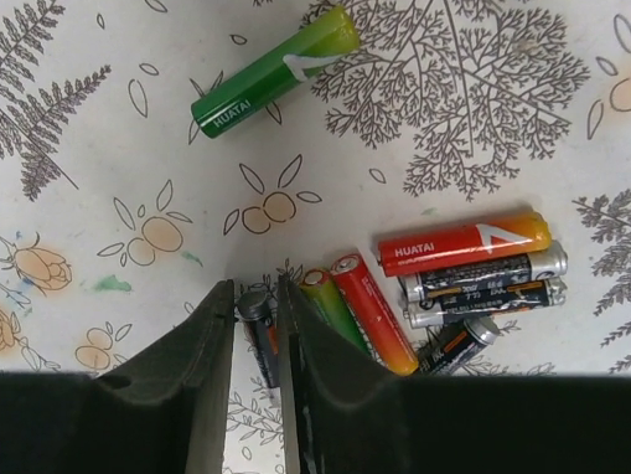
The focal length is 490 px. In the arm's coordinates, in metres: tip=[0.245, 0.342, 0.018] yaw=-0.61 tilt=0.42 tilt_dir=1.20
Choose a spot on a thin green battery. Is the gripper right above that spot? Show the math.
Thin green battery: at (329, 36)
Going straight down, the gripper lands at: (255, 289)
Error right in the picture ≈ 0.018 m
Error up in the picture ≈ 0.074 m
Picture right, in the arm's axes = (cos(yaw), sin(yaw)) = (cos(-0.61), sin(-0.61)) = (0.820, -0.573)
Picture up, in the arm's axes = (-sin(yaw), cos(yaw)) = (0.573, 0.820)
Move = error right × picture right + error up × picture up = 0.018 × (0.820, -0.573) + 0.074 × (0.573, 0.820) = (0.057, 0.050) m
New position = tip + move = (0.245, 0.342) + (0.057, 0.050) = (0.302, 0.392) m
Length of the move = √(0.057² + 0.050²) = 0.076 m
Lined up (within 0.02 m)? 0.076 ≥ 0.02, so no
